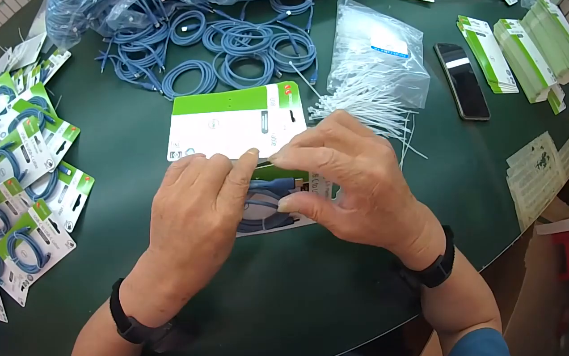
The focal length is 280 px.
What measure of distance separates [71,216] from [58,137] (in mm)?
149

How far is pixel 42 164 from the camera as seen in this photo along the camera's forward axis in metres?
0.320

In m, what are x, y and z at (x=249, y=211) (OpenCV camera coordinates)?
(-0.039, 0.037, 0.304)

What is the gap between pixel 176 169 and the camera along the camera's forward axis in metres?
0.237

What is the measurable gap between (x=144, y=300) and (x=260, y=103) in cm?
28.1

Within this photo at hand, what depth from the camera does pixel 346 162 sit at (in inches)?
7.87

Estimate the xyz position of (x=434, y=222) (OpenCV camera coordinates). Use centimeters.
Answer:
(15.6, 4.6, 25.1)

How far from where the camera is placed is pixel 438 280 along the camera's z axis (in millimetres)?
249

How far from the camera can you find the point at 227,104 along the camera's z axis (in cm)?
36.4

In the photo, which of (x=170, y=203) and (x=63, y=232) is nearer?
(x=170, y=203)

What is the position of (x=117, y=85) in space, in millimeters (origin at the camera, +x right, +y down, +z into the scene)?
(-314, -177, 429)

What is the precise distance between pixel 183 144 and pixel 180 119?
4.1 centimetres

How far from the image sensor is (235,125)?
35.5cm

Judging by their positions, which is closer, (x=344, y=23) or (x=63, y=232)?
(x=63, y=232)

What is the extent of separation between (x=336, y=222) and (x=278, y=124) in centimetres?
17.5

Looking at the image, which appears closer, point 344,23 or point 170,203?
point 170,203

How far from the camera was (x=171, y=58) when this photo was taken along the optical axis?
419 millimetres

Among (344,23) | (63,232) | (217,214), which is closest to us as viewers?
(217,214)

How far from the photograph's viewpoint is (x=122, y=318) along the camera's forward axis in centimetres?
21.2

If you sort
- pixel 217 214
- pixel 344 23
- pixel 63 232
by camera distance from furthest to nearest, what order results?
pixel 344 23
pixel 63 232
pixel 217 214

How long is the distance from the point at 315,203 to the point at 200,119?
0.217 m

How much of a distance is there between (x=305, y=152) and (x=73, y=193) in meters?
0.384

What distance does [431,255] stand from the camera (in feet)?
0.775
